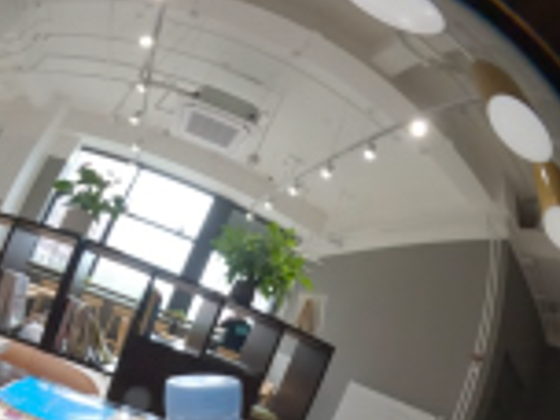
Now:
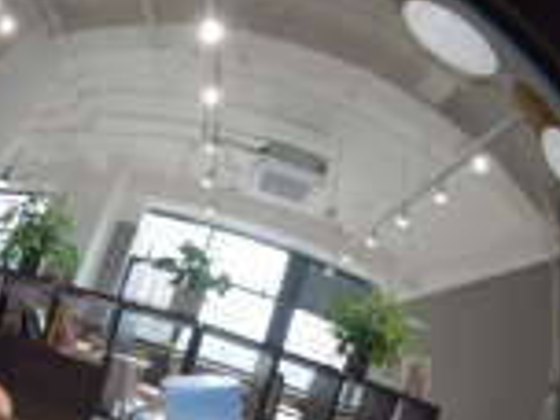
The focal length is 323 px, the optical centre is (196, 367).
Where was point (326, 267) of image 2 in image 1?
[246, 212]
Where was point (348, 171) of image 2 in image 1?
[284, 124]
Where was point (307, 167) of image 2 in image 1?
[237, 113]
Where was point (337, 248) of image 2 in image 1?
[259, 195]
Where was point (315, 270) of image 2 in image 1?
[236, 215]
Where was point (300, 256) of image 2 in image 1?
[223, 200]
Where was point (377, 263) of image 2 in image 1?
[303, 216]
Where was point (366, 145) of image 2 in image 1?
[307, 103]
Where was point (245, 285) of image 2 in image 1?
[160, 223]
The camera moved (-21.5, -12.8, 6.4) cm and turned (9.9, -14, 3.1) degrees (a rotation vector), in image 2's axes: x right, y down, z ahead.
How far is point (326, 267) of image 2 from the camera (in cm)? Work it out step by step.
Same point in image 1: (246, 212)
Lens distortion: too large to triangulate
Estimated depth: about 614.0 cm
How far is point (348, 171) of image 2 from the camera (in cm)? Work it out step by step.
Same point in image 1: (284, 124)
Lens distortion: too large to triangulate
Estimated depth: about 366.9 cm
